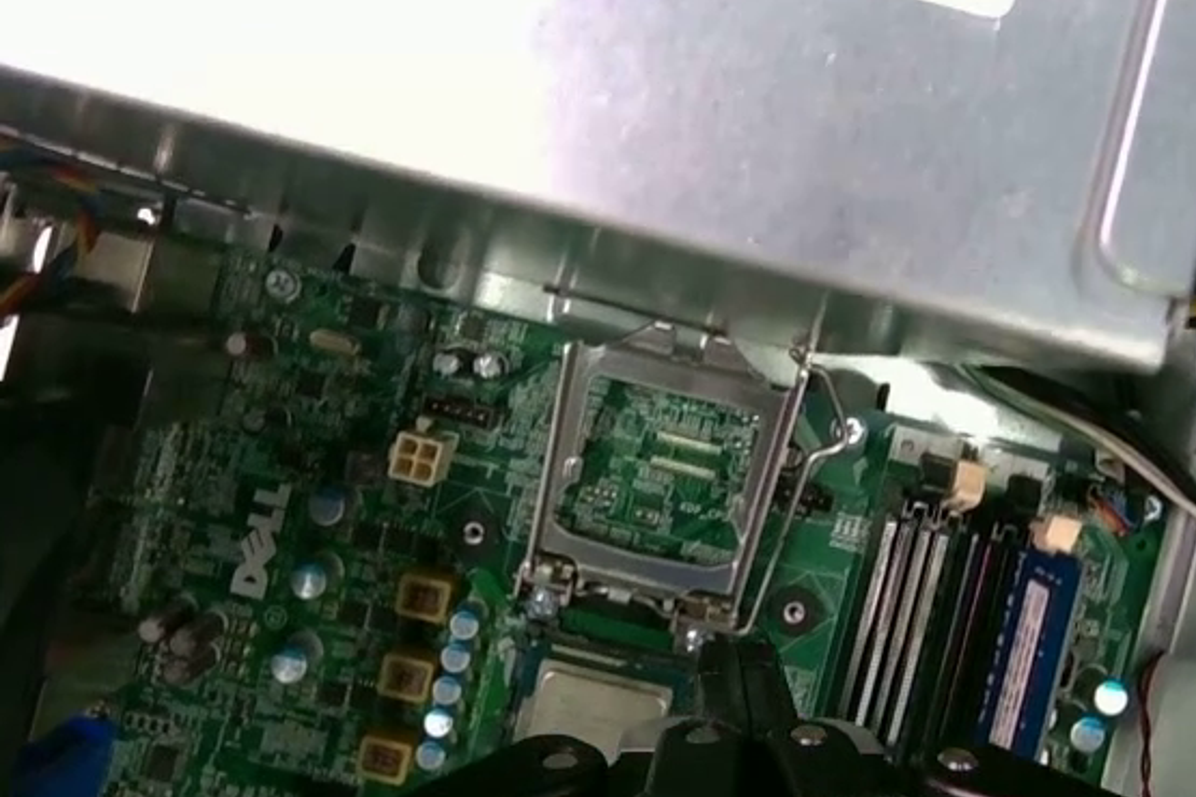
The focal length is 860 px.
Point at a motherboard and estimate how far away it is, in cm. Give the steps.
Pixel: (453, 533)
Endpoints: (101, 543), (1141, 615)
Size in the image = √((1141 − 101)² + (615 − 543)²) = 1042 px
Real size ≈ 24.2 cm
Depth = focal length × real size / size in the image = 860 × 24.2 / 1042 = 20.0 cm
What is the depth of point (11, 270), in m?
0.16
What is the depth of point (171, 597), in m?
0.19
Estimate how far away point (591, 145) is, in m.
0.05
